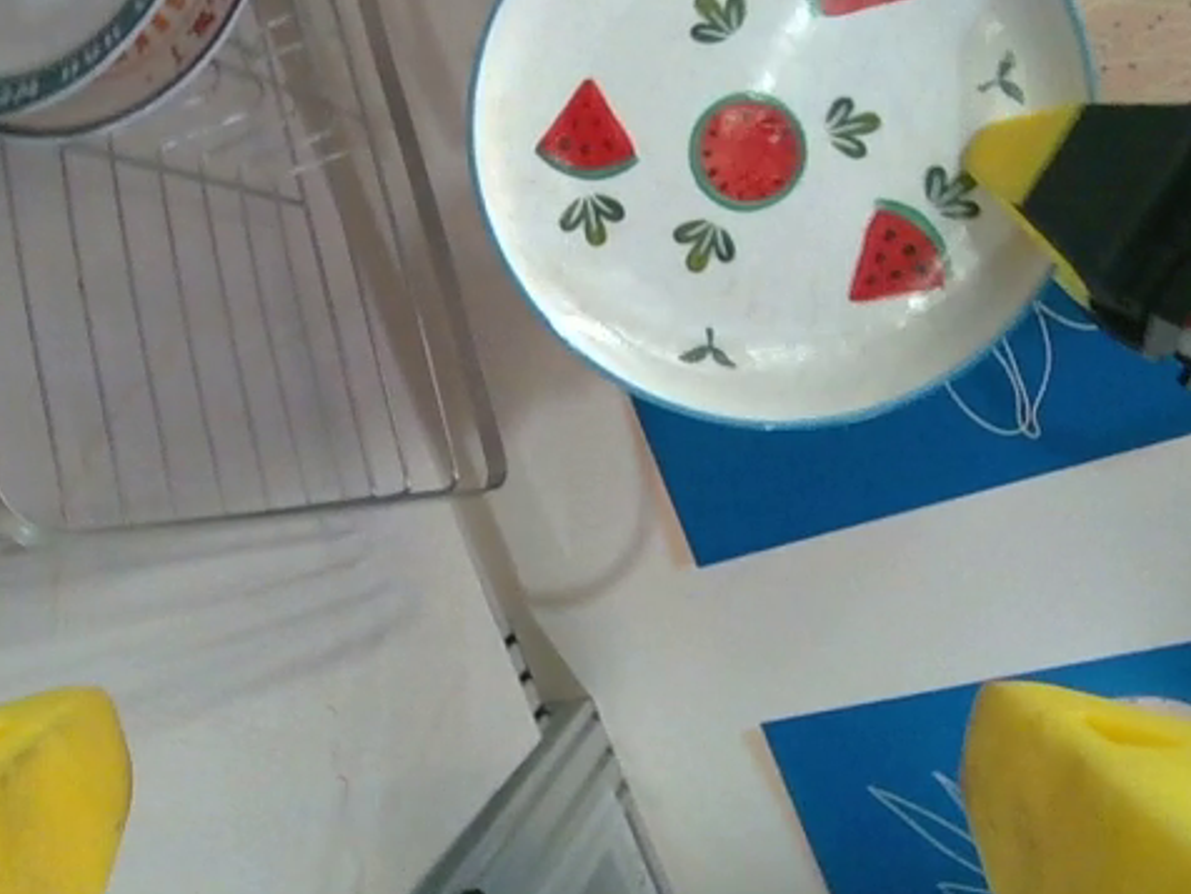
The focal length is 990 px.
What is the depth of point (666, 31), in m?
0.343
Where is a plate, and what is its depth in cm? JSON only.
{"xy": [751, 46], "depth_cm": 34.2}
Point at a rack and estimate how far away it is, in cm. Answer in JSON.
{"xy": [188, 319], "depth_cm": 54.4}
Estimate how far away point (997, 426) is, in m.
0.619
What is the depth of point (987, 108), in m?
0.327
